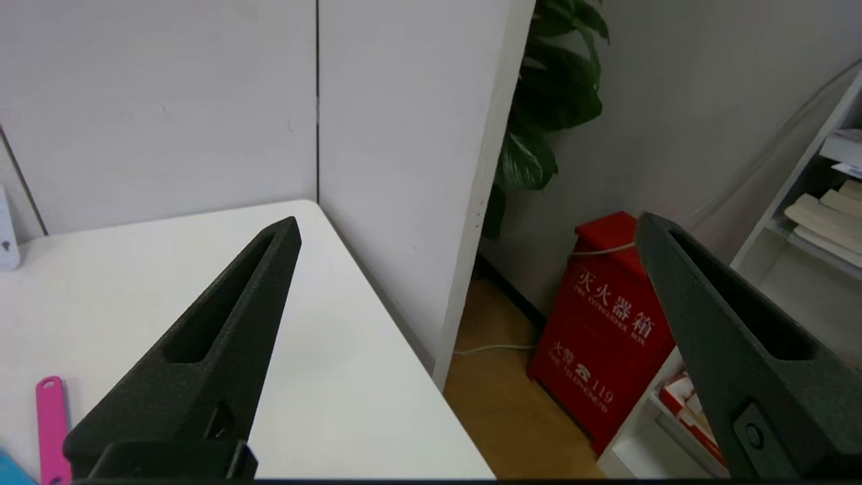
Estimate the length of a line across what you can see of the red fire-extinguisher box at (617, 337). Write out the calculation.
Real size ≈ 35.0 cm
Edge pixels: (549, 313), (669, 355)
Apparent size = √((669 − 549)² + (355 − 313)²) = 127 px
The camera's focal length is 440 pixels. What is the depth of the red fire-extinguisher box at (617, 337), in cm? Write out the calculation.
Distance from the camera = focal length × real size ÷ apparent size = 440 × 35.0 ÷ 127 = 121.3 cm
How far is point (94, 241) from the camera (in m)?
0.631
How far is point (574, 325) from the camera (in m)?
1.228
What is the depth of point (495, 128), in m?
0.421
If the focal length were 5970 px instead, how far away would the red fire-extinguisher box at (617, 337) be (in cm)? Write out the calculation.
Distance from the camera = focal length × real size ÷ apparent size = 5970 × 35.0 ÷ 127 = 1645.3 cm
